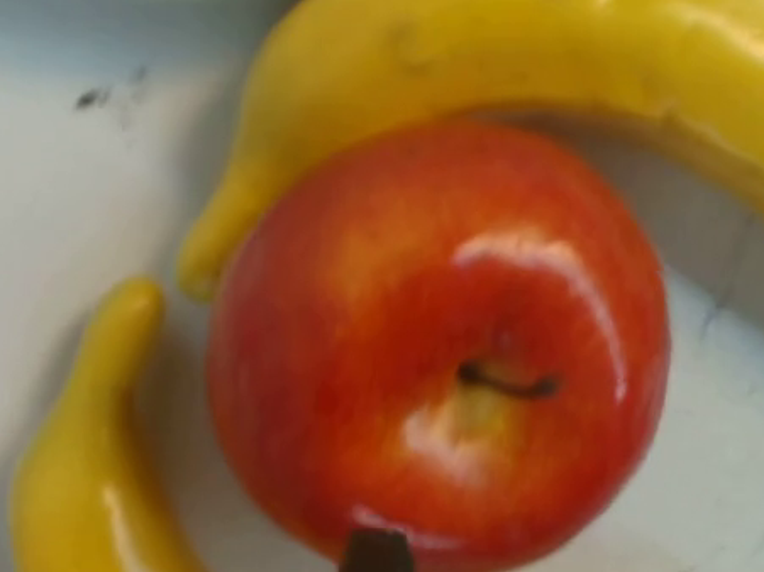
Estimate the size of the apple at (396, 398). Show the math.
Actual size ≈ 7.5 cm
Endpoints: (276, 519), (609, 186)
Apparent size = sqrt((609 - 276)^2 + (519 - 186)^2) = 471 px
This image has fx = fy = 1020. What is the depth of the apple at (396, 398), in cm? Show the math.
Depth = focal length * actual size / apparent size = 1020 * 7.5 / 471 = 16.2 cm
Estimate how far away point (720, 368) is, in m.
0.222
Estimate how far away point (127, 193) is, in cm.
21.9
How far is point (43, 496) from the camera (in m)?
0.202
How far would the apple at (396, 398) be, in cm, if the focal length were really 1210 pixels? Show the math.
Depth = focal length * actual size / apparent size = 1210 * 7.5 / 471 = 19.3 cm
